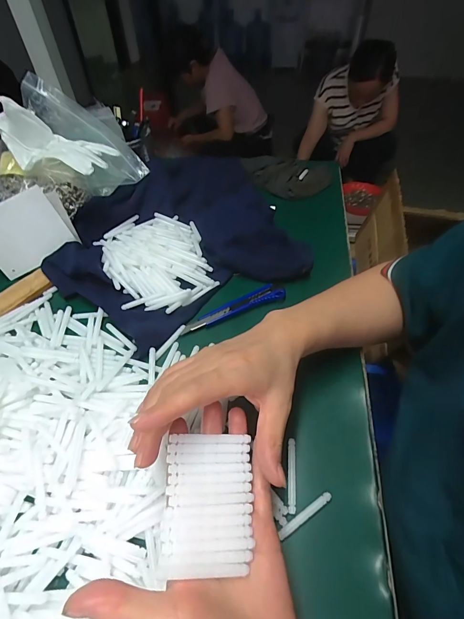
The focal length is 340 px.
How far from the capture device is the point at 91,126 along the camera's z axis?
0.46 metres

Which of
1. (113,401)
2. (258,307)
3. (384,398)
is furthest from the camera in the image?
(384,398)

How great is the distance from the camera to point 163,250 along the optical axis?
0.44m

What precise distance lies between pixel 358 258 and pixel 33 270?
24.03 inches

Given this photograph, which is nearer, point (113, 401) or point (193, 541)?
point (193, 541)

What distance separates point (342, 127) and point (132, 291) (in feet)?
5.00

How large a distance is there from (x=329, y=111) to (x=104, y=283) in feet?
4.77

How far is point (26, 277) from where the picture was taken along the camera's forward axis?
0.44 metres

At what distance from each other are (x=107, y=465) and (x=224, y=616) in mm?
149

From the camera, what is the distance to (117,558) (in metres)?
0.25

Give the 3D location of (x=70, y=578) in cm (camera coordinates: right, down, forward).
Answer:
(-11.6, 19.3, 24.1)

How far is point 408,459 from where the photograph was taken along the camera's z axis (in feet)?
0.84

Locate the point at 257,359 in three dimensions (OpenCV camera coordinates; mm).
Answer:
(19, 37, 247)

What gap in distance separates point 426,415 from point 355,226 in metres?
1.19

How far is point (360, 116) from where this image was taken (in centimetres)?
152.5

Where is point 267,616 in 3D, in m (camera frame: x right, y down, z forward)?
(0.020, 0.173, 0.190)

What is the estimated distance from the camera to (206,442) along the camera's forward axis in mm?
235

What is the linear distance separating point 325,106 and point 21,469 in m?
1.64

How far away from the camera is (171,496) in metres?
0.21

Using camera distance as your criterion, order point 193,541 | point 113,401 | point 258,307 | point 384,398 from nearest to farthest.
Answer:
point 193,541, point 113,401, point 258,307, point 384,398

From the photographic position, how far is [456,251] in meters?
0.26
